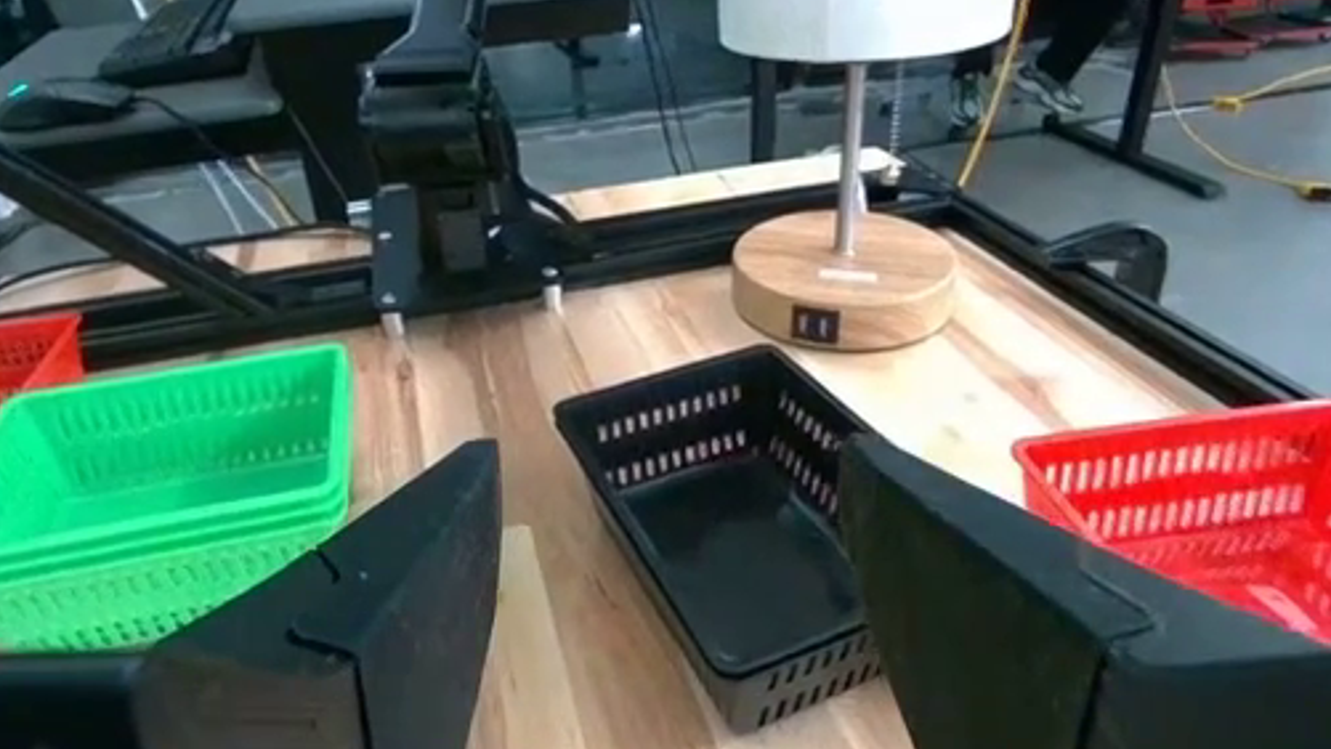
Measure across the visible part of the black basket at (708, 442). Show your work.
Physical size ≈ 14.9 cm
Edge pixels: (681, 370), (848, 687)
Size in pixels = √((848 − 681)² + (687 − 370)²) = 358 px
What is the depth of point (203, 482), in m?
0.418
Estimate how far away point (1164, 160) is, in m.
2.891
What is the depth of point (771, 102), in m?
2.801
